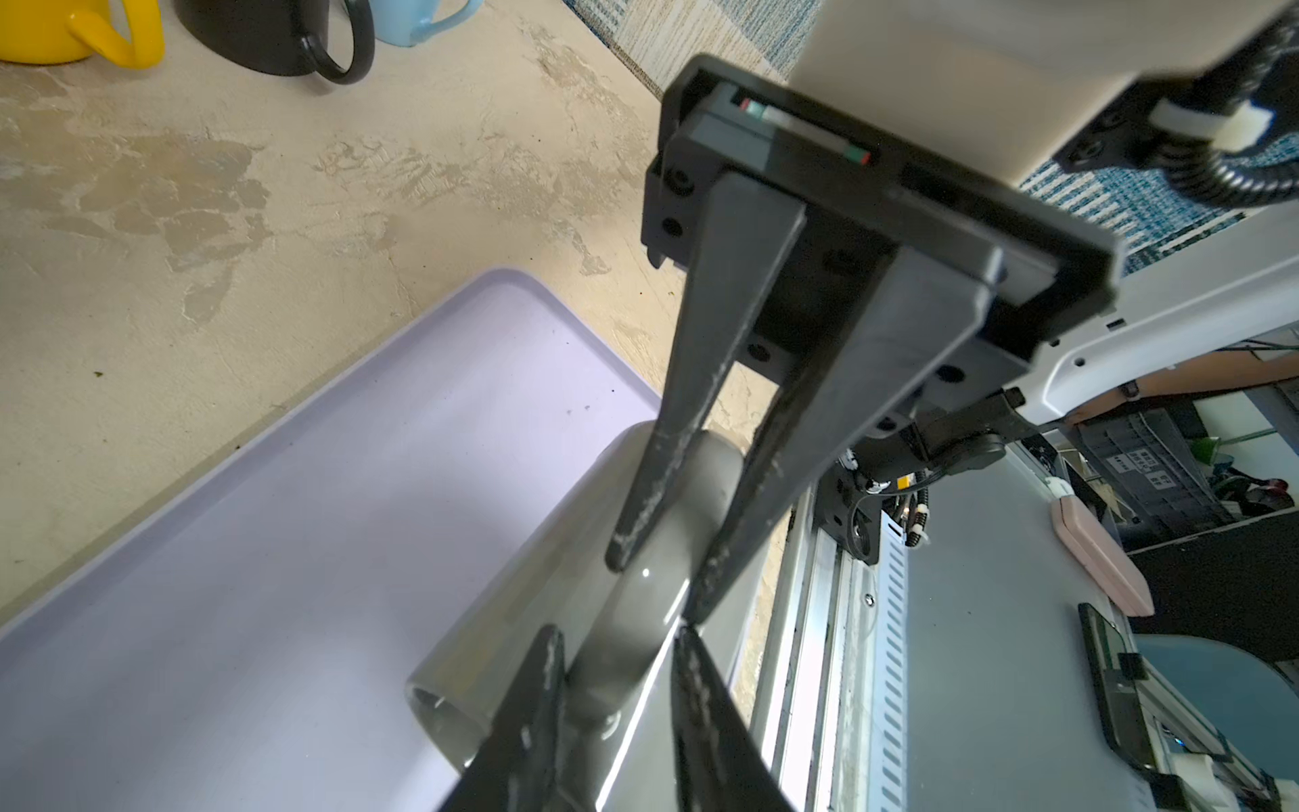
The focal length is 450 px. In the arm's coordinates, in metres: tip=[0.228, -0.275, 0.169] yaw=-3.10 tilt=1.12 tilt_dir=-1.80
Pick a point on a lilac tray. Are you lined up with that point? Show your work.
Lilac tray: at (205, 672)
Going straight down, the gripper lands at: (628, 650)
Gap right in the image ≈ -0.095 m
Gap up in the image ≈ 0.001 m
Image right, in the arm's axes = (cos(yaw), sin(yaw)) = (cos(-3.10), sin(-3.10)) = (-0.999, -0.042)
Image up, in the arm's axes = (-sin(yaw), cos(yaw)) = (0.042, -0.999)
Move = gap right × image right + gap up × image up = -0.095 × (-0.999, -0.042) + 0.001 × (0.042, -0.999) = (0.095, 0.003) m
Goal = tip + move = (0.228, -0.275) + (0.095, 0.003) = (0.323, -0.272) m
Length of the move = √(0.095² + 0.003²) = 0.095 m
Lined up (within 0.02 m)? 0.095 ≥ 0.02, so no
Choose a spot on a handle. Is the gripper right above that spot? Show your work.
Handle: at (322, 57)
Going straight down, the gripper lands at: (628, 650)
Gap right in the image ≈ -0.161 m
Gap up in the image ≈ 0.322 m
Image right, in the arm's axes = (cos(yaw), sin(yaw)) = (cos(-3.10), sin(-3.10)) = (-0.999, -0.042)
Image up, in the arm's axes = (-sin(yaw), cos(yaw)) = (0.042, -0.999)
Move = gap right × image right + gap up × image up = -0.161 × (-0.999, -0.042) + 0.322 × (0.042, -0.999) = (0.174, -0.315) m
Goal = tip + move = (0.228, -0.275) + (0.174, -0.315) = (0.402, -0.590) m
Length of the move = √(0.174² + (-0.315)²) = 0.360 m
Lined up (within 0.02 m)? 0.360 ≥ 0.02, so no
